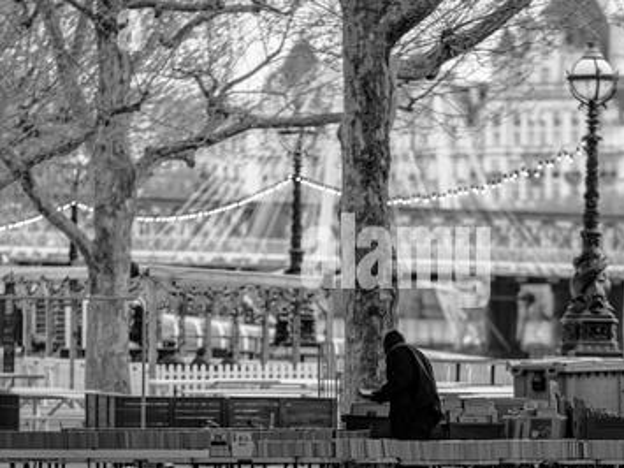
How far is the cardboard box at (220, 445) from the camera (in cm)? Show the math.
Opposite edges: (220, 430), (220, 457)
Real span ≈ 21.3 cm
Span in pixels = 457 - 430 = 27 px
Focal length ≈ 3090 px
Distance = focal length · real span / span in pixels = 3090 · 21.3 / 27 = 2437.7 cm
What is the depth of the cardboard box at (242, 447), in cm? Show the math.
Opposite edges: (242, 432), (242, 459)
Real span ≈ 21.6 cm
Span in pixels = 459 - 432 = 27 px
Distance = focal length · real span / span in pixels = 3090 · 21.6 / 27 = 2472.0 cm
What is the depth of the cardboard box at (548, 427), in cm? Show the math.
Opposite edges: (530, 427), (565, 427)
Real span ≈ 32.9 cm
Span in pixels = 565 - 530 = 35 px
Distance = focal length · real span / span in pixels = 3090 · 32.9 / 35 = 2904.6 cm
